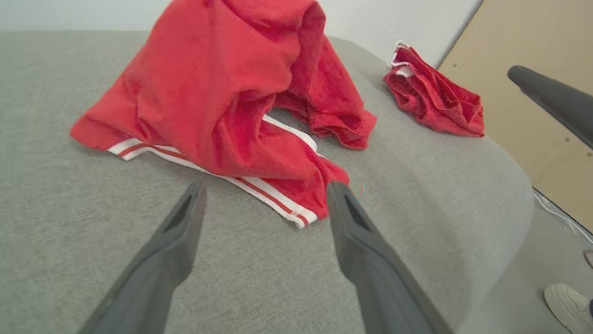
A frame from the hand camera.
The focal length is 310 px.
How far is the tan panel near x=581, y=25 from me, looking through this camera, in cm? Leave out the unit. 96.6
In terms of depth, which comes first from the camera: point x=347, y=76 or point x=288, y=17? point x=288, y=17
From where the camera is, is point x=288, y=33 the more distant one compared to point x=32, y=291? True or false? true
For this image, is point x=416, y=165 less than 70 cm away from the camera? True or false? true
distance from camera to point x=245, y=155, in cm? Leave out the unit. 19.3
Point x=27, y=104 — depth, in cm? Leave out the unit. 20.3
